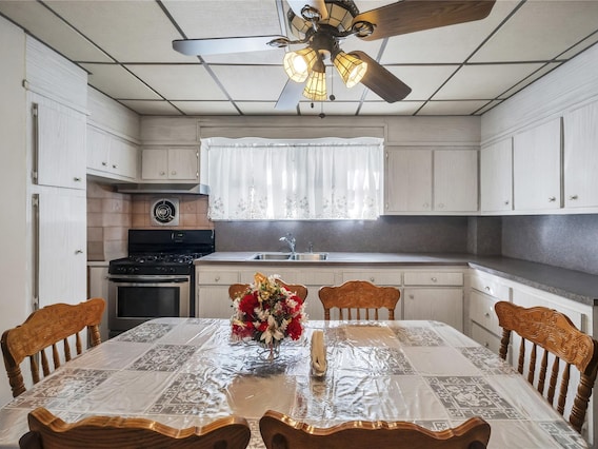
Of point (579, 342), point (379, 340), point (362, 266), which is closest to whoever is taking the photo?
point (579, 342)

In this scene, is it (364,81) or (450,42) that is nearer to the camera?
(364,81)

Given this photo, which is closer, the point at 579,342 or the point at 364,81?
the point at 579,342

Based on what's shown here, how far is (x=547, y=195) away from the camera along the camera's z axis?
2.36 metres

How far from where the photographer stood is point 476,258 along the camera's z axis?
3.19 meters

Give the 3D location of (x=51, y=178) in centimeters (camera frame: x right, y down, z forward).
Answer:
(-161, -30, 220)

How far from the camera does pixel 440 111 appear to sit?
127 inches

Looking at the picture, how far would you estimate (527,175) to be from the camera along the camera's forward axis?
2597mm

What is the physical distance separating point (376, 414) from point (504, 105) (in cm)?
308

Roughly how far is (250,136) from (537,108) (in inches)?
102

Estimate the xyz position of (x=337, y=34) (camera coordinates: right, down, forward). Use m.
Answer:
(0.15, -0.73, 1.26)

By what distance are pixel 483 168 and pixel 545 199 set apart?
0.97 metres

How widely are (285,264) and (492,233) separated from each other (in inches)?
89.8

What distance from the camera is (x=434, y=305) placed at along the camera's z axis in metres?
3.01

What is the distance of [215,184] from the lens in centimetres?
375

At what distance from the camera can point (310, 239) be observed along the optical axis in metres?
3.76

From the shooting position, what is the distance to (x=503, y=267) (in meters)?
2.65

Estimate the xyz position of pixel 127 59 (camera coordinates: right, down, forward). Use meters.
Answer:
(-1.17, -1.13, 2.31)

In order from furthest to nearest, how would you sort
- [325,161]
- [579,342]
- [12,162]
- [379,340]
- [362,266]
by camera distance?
[325,161], [362,266], [12,162], [379,340], [579,342]

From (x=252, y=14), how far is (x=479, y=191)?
2764mm

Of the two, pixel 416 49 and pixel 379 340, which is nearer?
pixel 379 340

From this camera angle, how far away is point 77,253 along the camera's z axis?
245cm

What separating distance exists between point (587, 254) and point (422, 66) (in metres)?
1.85
